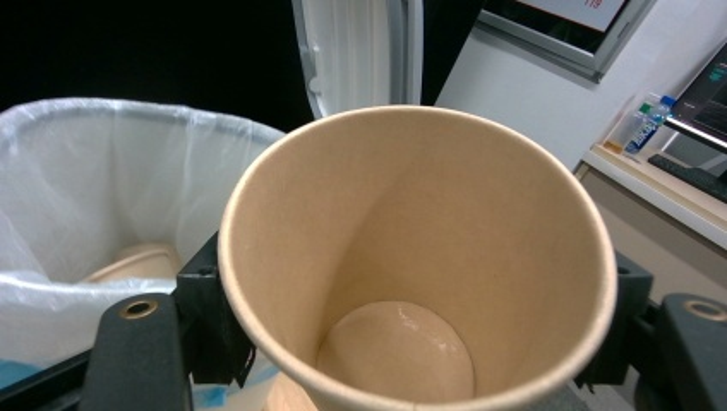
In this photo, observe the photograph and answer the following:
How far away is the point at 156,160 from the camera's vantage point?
0.304m

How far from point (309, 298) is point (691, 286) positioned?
4.682ft

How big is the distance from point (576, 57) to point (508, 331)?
149.4 cm

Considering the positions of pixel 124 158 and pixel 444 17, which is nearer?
pixel 124 158

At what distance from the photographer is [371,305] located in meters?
0.163

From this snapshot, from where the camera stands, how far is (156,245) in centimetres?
34.2

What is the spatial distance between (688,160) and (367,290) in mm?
2058

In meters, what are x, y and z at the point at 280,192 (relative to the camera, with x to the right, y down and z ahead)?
(-0.019, -0.003, 0.088)

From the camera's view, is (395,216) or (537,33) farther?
(537,33)

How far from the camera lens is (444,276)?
13.7 cm

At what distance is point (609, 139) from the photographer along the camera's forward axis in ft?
4.248

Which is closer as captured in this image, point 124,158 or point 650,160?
point 124,158

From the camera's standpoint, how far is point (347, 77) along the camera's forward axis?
10.86 inches

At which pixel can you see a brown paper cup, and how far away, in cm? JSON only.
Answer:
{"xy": [420, 257], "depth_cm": 14.0}

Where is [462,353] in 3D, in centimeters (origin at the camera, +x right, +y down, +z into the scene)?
(3.7, 5.5, 13.7)

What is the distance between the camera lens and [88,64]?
0.699 metres

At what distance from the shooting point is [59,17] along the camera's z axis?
2.082ft

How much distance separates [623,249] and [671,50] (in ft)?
2.110
